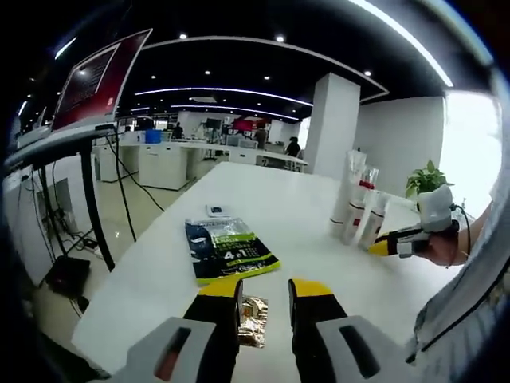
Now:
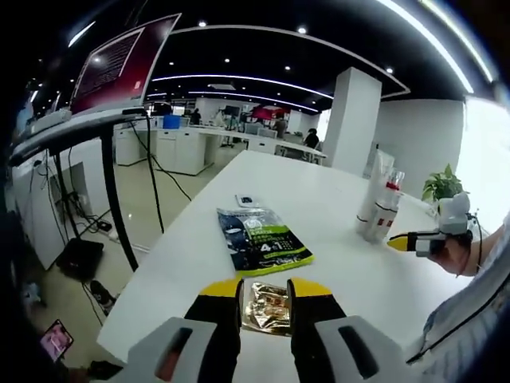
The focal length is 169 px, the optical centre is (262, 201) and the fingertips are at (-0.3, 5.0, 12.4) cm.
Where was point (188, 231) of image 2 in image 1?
[155, 241]
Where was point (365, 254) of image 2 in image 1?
[341, 257]
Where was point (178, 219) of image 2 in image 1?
[148, 231]
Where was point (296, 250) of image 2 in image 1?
[260, 257]
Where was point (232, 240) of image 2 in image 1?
[196, 249]
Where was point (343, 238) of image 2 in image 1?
[316, 241]
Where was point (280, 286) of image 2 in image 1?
[246, 294]
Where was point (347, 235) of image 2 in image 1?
[320, 239]
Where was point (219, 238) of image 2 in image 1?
[184, 248]
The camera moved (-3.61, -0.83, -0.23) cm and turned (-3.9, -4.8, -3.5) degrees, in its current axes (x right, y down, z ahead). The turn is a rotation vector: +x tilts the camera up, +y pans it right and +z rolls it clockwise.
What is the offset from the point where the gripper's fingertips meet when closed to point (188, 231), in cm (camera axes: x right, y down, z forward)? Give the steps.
In image 1: (155, 241)
Lens distortion: too large to triangulate
Depth ≈ 23.6 cm
Right of the camera ≈ -11.2 cm
Down from the camera ≈ 4.6 cm
Offset = (right, down, depth) − fingertips = (-11.2, 4.6, 23.6) − (-0.3, 5.0, 12.4) = (-10.9, -0.4, 11.2) cm
Would the fingertips close on that exact spot? no
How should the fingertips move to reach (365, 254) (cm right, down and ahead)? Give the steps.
In image 1: (341, 257)
Lens distortion: too large to triangulate
Depth ≈ 25.9 cm
Right of the camera ≈ 19.1 cm
Down from the camera ≈ 9.9 cm
Offset = (right, down, depth) − fingertips = (19.1, 9.9, 25.9) − (-0.3, 5.0, 12.4) = (19.4, 4.9, 13.5) cm
Would the fingertips close on that exact spot? no
